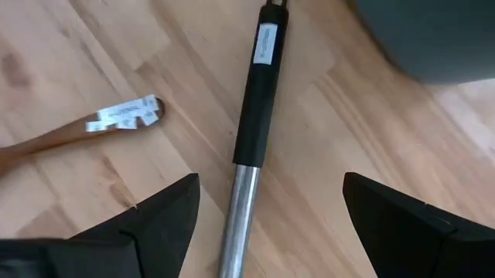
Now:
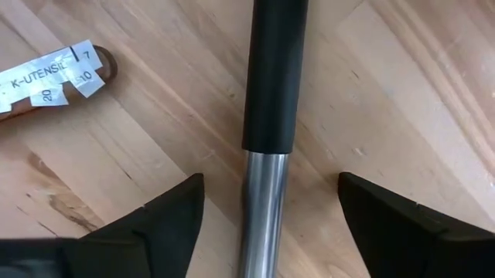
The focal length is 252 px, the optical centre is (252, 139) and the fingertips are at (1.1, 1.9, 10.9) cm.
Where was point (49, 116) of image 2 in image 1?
[122, 137]
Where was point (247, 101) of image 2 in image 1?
[238, 134]
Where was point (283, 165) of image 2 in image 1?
[257, 174]
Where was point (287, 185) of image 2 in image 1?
[259, 189]
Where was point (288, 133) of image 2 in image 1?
[260, 157]
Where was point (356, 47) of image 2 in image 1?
[308, 110]
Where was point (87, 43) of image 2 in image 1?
[152, 96]
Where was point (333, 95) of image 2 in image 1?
[293, 137]
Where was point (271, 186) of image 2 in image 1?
[248, 187]
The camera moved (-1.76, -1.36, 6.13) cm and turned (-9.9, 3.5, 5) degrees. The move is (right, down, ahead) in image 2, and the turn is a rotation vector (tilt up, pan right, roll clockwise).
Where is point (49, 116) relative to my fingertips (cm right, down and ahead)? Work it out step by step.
In image 1: (122, 137)
Lens distortion: small
Corrected for the turn = (122, 137) rotated by (9.9, -3.5, -5) degrees = (98, 105)
Shift in x = 98 - 49 = 49 px
Pixels from centre = 98 - 252 = -154 px
Depth = (focal length · move right - pixels from centre · move ahead) / shift = (252 · (-1.76) - (-154) · 6.13) / 49 = (-443.52 - (-944.02)) / 49 = 500.5 / 49 = 10.2 cm
Right of the camera ≈ -8.4 cm
Down from the camera ≈ -0.9 cm
Offset = (right, down, depth) - fingertips = (-8.4, -0.9, 10.2) - (1.1, 1.9, 10.9) = (-9.5, -2.8, -0.7) cm
Between the fingers? no
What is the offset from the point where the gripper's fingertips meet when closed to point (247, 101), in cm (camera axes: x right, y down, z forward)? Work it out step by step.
In image 1: (238, 134)
Lens distortion: small
Corrected for the turn = (238, 134) rotated by (9.9, -3.5, -5) degrees = (220, 92)
Shift in x = 220 - 247 = -27 px
Pixels from centre = 220 - 252 = -32 px
Depth = (focal length · move right - pixels from centre · move ahead) / shift = (252 · (-1.76) - (-32) · 6.13) / (-27) = (-443.52 - (-196.16)) / (-27) = -247.36 / (-27) = 9.2 cm
Right of the camera = (x - centre x) · depth / focal length = (247 - 252) · 9.2 / 252 = -0.2 cm
Down from the camera = (y - centre y) · depth / focal length = (101 - 139) · 9.2 / 252 = -1.4 cm
Offset = (right, down, depth) - fingertips = (-0.2, -1.4, 9.2) - (1.1, 1.9, 10.9) = (-1.3, -3.3, -1.7) cm
Between the fingers? no
